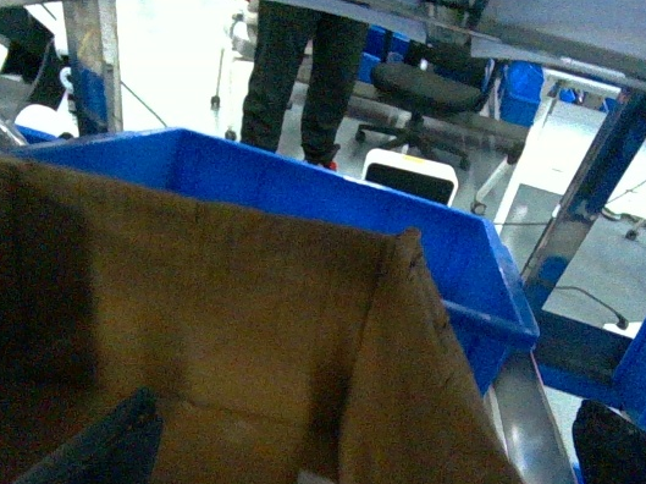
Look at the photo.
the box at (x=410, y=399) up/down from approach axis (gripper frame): Down by 9.4cm.
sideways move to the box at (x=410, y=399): Right by 3.3cm.
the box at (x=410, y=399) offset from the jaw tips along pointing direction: 10.7cm.
